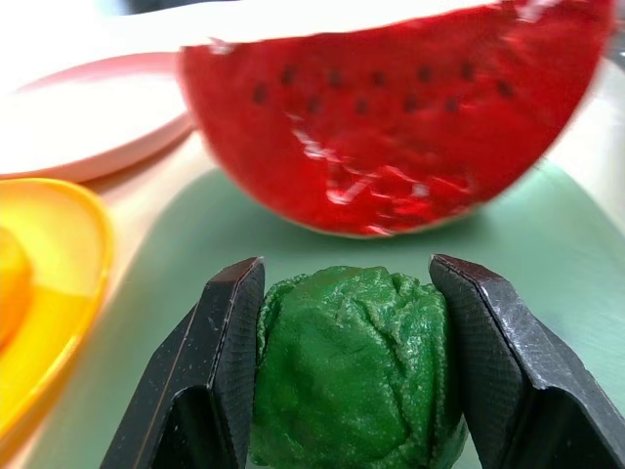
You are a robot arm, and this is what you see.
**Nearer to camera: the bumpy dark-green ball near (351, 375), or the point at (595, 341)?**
The bumpy dark-green ball near (351, 375).

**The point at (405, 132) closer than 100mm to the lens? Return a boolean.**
False

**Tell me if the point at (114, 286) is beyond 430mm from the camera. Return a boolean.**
False

